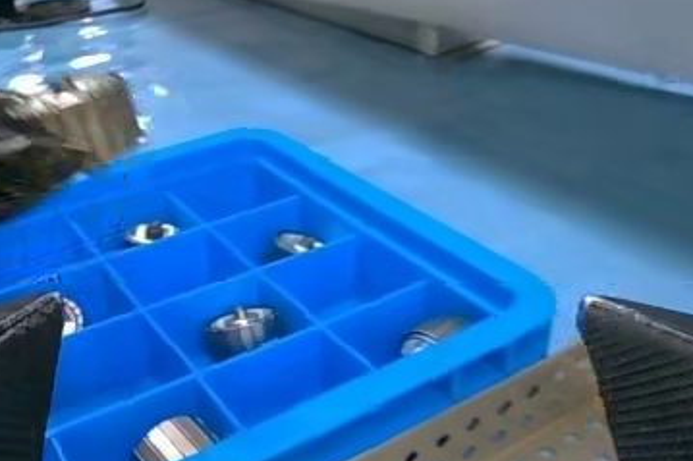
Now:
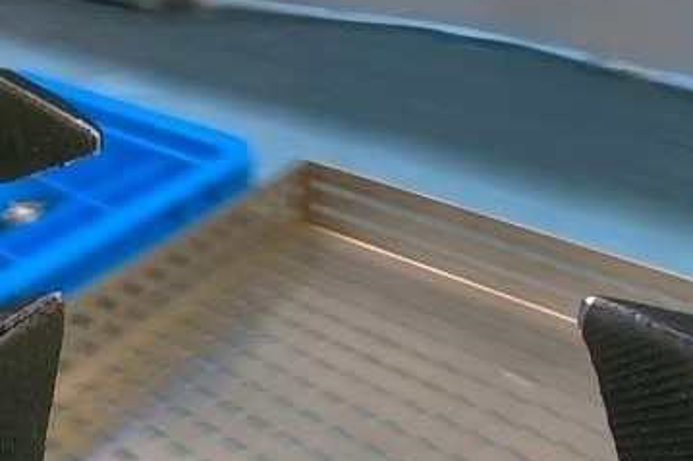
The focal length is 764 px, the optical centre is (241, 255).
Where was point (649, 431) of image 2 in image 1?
on the gripper
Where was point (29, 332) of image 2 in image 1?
on the gripper
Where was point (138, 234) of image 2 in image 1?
[395, 406]
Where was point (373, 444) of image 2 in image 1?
out of view
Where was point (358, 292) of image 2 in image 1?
out of view
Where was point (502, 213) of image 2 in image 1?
out of view
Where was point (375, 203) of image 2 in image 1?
out of view
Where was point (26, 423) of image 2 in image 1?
on the gripper
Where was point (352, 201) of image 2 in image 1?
out of view
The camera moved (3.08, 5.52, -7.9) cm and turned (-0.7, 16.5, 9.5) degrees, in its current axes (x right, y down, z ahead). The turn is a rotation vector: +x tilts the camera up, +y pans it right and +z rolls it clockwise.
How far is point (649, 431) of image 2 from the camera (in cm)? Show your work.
In image 1: it moves with the camera, so can't triangulate
Depth by eye ≈ 8.7 cm
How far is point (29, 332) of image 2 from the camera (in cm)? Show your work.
In image 1: it moves with the camera, so can't triangulate
Depth by eye ≈ 8.9 cm
